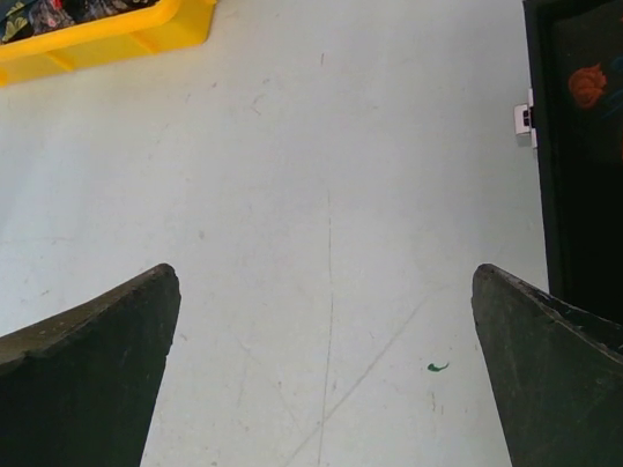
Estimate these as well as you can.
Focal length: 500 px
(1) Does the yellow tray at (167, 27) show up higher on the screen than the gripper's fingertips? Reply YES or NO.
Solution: YES
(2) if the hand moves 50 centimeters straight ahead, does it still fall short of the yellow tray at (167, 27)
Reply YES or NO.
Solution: NO
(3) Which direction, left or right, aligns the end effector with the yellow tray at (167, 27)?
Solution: left
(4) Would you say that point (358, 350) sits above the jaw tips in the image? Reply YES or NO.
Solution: NO
